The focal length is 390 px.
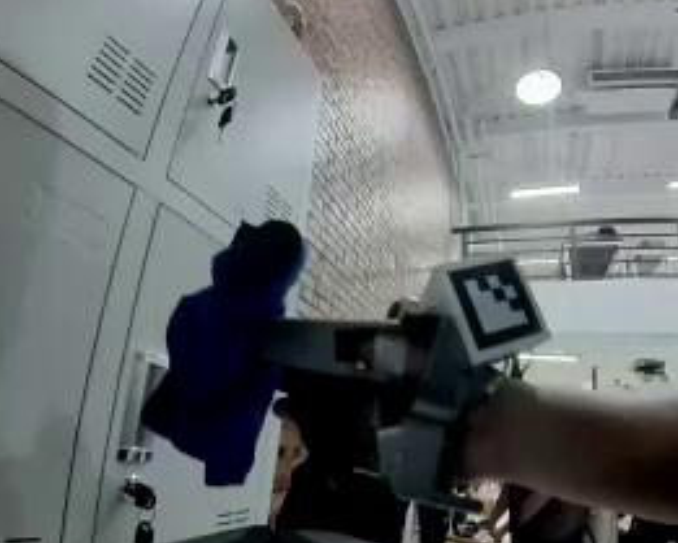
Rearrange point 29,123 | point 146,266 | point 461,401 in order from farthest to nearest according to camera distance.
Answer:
point 146,266, point 29,123, point 461,401

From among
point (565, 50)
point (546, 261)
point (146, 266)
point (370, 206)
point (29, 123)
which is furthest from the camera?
point (546, 261)

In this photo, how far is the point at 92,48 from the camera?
30.4cm

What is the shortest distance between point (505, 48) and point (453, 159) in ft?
5.304

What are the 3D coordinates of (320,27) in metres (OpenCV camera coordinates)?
(-0.066, -1.386, 2.115)

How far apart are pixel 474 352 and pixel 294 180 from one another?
48.4 centimetres

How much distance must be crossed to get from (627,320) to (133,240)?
5.410 metres

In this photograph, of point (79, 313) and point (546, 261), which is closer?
point (79, 313)

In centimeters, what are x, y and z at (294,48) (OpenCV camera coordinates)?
(-7.5, -44.3, 74.1)

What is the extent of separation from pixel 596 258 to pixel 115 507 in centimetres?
600.1

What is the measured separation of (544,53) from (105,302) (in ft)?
17.374

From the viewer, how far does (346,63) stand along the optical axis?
2397 mm

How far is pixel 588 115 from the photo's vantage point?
458.2 cm

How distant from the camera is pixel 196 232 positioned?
16.12 inches

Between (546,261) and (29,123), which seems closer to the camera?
(29,123)

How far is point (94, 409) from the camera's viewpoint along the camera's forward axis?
26.8 centimetres

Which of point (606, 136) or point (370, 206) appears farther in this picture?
point (606, 136)

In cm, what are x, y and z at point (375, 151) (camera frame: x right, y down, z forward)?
(25.4, -81.3, 270.0)

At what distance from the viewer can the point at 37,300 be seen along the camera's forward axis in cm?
23.9

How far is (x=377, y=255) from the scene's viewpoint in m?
2.572

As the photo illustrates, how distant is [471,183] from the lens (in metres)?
5.716

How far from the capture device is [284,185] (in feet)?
1.985

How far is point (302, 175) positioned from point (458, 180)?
17.705 feet
